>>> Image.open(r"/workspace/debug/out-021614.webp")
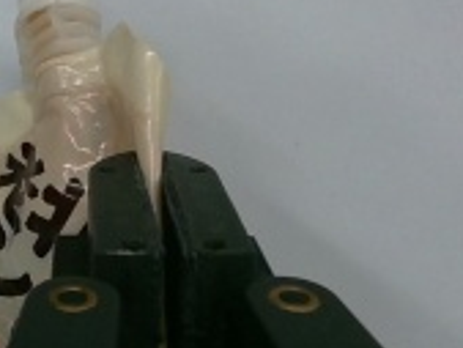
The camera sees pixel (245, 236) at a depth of 8 centimeters.
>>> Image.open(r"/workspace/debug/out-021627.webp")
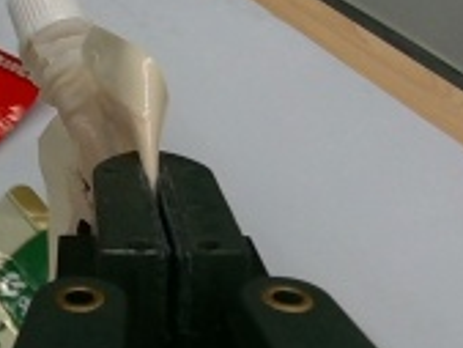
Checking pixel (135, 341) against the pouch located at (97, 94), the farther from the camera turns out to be the pouch located at (97, 94).
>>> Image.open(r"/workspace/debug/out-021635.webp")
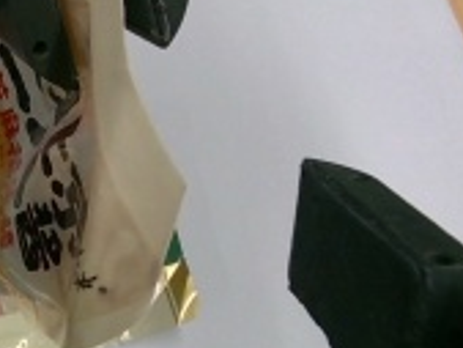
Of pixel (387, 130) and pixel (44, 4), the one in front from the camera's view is pixel (44, 4).
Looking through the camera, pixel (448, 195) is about 40 centimeters away.
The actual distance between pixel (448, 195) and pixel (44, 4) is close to 35 centimeters.
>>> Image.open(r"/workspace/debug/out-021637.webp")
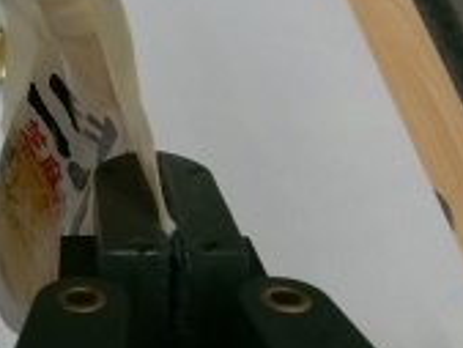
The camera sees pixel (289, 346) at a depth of 6 centimeters.
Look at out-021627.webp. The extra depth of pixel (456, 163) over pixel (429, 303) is 9 centimeters.
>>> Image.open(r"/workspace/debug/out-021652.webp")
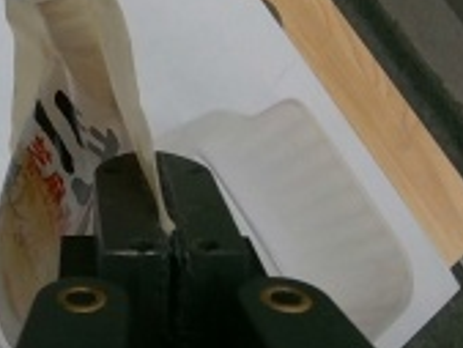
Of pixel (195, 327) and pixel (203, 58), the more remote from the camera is pixel (203, 58).
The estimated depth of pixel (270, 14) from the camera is 48 centimeters.
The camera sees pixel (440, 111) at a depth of 149 centimeters.
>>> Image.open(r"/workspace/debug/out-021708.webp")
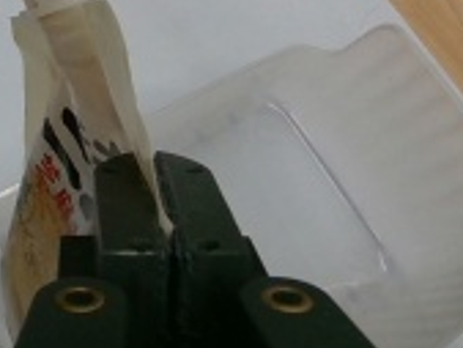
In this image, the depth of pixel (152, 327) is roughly 8 centimeters.
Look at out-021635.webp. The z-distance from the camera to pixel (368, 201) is 9 centimeters.
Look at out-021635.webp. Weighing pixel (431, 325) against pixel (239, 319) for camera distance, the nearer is pixel (431, 325).
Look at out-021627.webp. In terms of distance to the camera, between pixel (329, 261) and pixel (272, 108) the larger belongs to pixel (272, 108).
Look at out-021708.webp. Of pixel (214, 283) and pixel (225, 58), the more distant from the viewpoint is pixel (225, 58).
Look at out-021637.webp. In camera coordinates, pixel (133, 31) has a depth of 39 centimeters.
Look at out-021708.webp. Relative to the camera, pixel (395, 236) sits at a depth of 37 centimeters.
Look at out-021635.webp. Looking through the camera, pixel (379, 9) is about 44 centimeters away.
